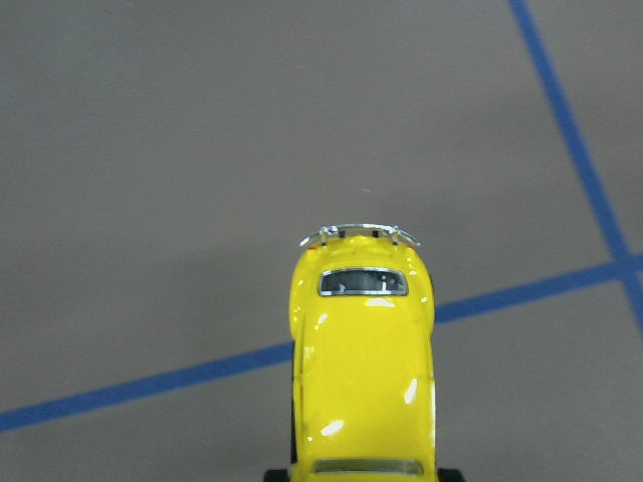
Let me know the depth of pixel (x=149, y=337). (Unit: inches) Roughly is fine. It's about 10 inches away.
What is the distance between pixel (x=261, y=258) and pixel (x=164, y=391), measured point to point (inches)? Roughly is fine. Approximately 3 inches.
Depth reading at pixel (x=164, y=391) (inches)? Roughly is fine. Depth: 9 inches.
